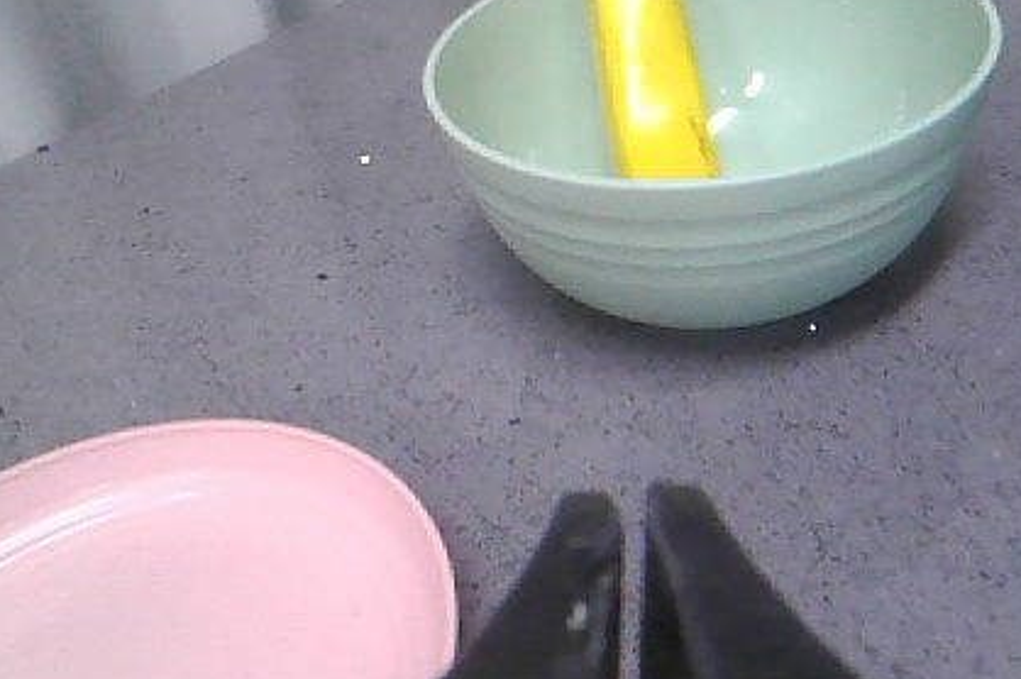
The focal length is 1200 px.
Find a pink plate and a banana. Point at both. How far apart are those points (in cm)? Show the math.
Pink plate: at (118, 650), depth ~ 34.0 cm
Banana: at (655, 101), depth ~ 45.7 cm
Gap in the image plane ~ 23.1 cm
Depth gap = 45.7 - 34.0 = 11.7 cm
Total distance = sqrt(gap in the image plane**2 + depth gap**2) = sqrt(23.1**2 + 11.7**2) = 25.9 cm
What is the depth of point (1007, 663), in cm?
31.4
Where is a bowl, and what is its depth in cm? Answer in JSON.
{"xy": [846, 47], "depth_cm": 48.2}
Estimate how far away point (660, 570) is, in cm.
9.5
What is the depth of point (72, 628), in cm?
34.7
